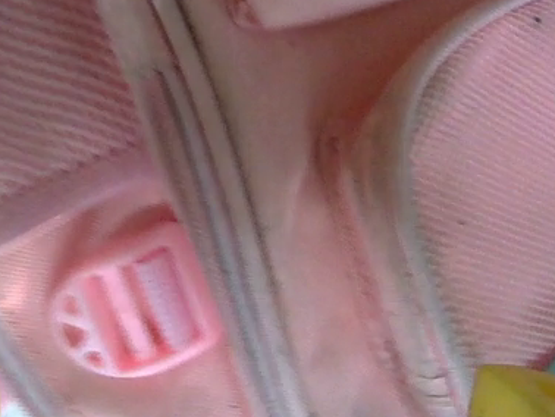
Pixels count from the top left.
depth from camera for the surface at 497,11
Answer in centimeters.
14.7 centimetres
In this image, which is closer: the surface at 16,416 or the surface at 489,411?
The surface at 489,411
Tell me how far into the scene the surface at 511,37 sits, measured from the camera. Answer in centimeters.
15.2 centimetres
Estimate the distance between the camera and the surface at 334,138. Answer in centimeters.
13.9 centimetres
